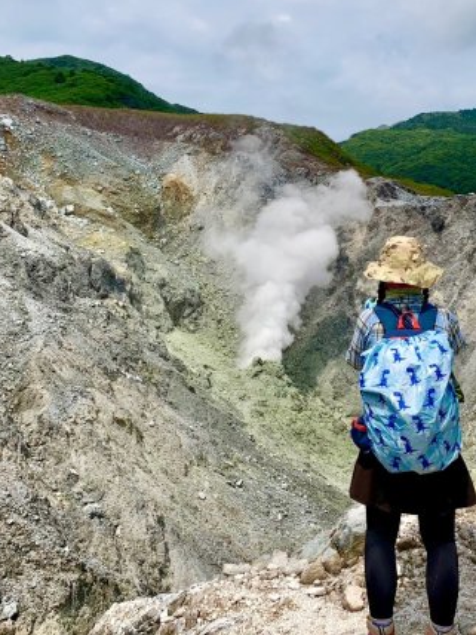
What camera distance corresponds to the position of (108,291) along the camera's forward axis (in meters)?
22.9

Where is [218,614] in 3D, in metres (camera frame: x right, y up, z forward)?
(-0.17, -2.70, 6.12)

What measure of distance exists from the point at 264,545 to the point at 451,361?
10.9 meters

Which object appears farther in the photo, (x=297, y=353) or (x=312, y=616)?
(x=297, y=353)

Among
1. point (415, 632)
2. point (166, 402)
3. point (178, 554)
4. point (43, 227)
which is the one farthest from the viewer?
point (43, 227)

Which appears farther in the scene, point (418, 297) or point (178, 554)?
point (178, 554)

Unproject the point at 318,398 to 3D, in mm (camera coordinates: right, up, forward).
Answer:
(3020, -3033, 24850)

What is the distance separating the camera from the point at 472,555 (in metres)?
6.39

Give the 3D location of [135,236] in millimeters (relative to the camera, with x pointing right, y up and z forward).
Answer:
(-4797, 3813, 31309)

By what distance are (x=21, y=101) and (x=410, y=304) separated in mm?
37304

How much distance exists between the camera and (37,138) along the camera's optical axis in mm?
34274

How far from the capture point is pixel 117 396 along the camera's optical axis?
615 inches

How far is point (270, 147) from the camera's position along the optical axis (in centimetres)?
3579

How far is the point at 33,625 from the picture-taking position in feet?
29.2

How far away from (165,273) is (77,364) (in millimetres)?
13851

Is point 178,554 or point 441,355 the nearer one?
point 441,355

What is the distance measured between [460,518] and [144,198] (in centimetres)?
2974

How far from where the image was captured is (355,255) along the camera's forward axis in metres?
28.9

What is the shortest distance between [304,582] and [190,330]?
21.8 meters

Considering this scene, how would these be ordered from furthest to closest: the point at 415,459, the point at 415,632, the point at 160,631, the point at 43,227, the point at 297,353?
the point at 297,353 > the point at 43,227 > the point at 160,631 > the point at 415,632 > the point at 415,459

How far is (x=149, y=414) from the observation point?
16.0 metres

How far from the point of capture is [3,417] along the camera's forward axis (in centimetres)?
1266

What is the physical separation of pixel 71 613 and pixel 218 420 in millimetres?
9762
